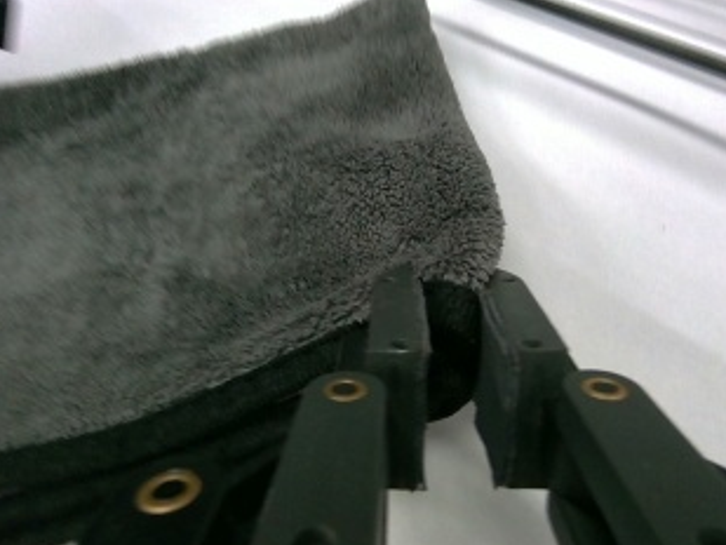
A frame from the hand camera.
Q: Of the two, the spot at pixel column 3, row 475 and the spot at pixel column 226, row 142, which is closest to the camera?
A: spot at pixel column 3, row 475
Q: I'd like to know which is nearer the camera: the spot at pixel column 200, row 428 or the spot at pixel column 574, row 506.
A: spot at pixel column 574, row 506
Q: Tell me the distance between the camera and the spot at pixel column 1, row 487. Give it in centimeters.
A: 10.4
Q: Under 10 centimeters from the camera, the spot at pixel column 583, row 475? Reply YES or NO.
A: YES.
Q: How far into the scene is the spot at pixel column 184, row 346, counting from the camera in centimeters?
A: 12.2
